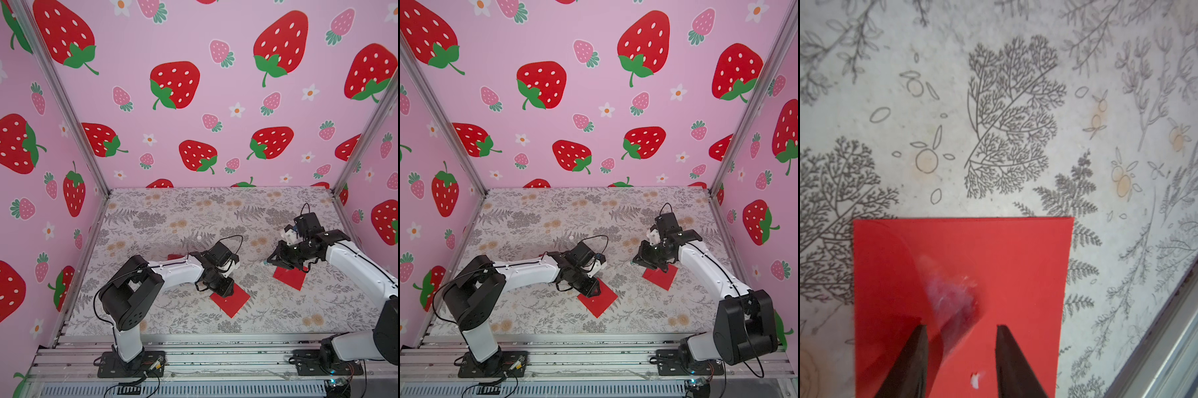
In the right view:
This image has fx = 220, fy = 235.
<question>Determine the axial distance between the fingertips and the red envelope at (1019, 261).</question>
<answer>2.4 cm</answer>
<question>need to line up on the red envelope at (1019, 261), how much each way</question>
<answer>2.6 cm right, 1.6 cm up</answer>
